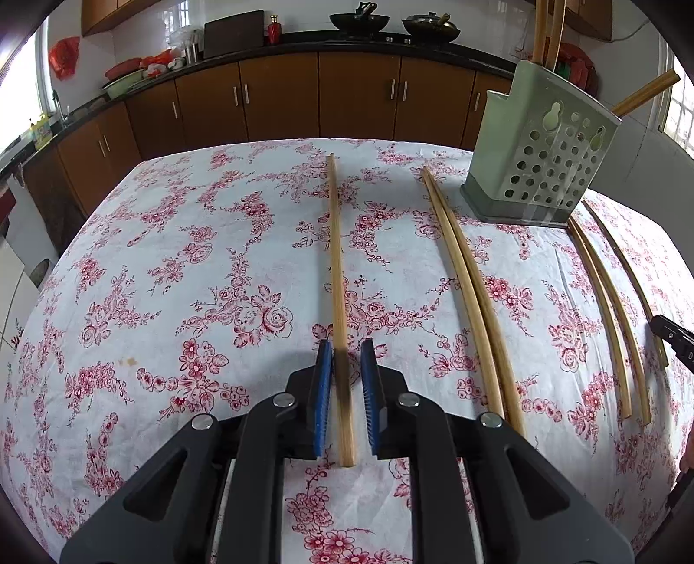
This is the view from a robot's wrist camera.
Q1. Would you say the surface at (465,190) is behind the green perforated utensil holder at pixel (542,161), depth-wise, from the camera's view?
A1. yes

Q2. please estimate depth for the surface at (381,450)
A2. Around 0.065 metres.

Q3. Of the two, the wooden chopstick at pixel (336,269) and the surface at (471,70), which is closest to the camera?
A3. The wooden chopstick at pixel (336,269) is nearer.

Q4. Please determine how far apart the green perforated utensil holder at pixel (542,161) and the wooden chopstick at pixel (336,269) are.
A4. Looks like 0.187 metres.

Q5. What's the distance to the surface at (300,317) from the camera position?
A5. Roughly 0.144 metres.

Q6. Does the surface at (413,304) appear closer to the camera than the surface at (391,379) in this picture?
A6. no

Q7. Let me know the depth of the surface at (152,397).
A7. The depth is 0.106 metres.

